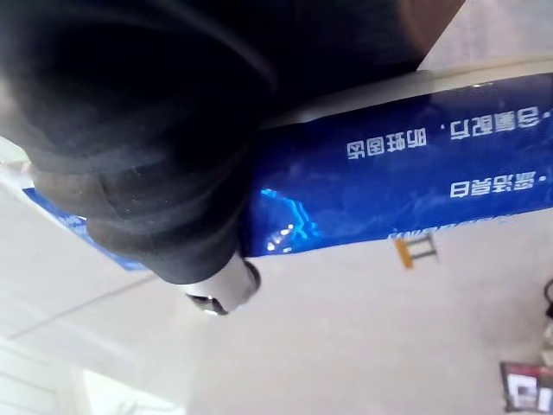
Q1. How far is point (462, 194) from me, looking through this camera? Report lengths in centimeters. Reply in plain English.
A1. Point (462, 194) is at a depth of 8.2 cm.

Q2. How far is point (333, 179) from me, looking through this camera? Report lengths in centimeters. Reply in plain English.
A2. Point (333, 179) is at a depth of 8.2 cm.

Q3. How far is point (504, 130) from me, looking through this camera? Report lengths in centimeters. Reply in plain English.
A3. Point (504, 130) is at a depth of 7.7 cm.

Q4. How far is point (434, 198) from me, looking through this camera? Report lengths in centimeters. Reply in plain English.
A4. Point (434, 198) is at a depth of 8.3 cm.

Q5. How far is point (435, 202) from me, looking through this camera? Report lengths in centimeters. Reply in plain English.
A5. Point (435, 202) is at a depth of 8.3 cm.

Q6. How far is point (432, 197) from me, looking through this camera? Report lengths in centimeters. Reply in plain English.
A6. Point (432, 197) is at a depth of 8.3 cm.

